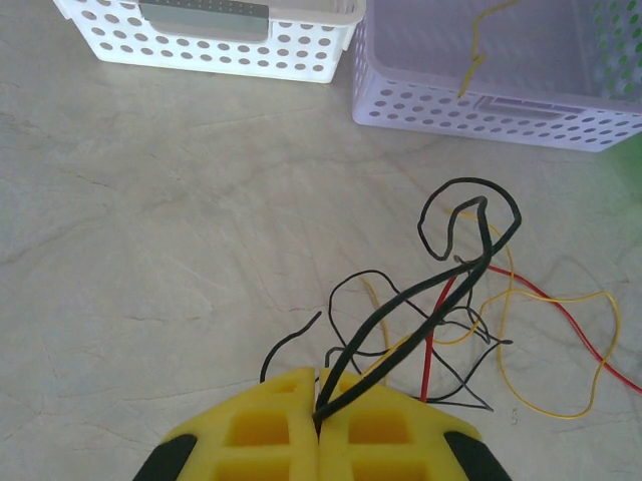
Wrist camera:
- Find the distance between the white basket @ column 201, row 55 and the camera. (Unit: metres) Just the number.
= 0.300
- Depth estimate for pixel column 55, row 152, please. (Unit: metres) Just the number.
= 0.291
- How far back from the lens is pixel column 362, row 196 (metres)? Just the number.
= 0.318
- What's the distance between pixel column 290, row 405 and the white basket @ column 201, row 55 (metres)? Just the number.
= 0.297
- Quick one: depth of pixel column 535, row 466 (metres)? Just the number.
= 0.284
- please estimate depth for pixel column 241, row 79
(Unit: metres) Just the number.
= 0.329
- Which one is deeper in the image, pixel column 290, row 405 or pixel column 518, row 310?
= pixel column 518, row 310
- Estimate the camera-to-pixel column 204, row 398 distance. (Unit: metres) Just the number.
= 0.264
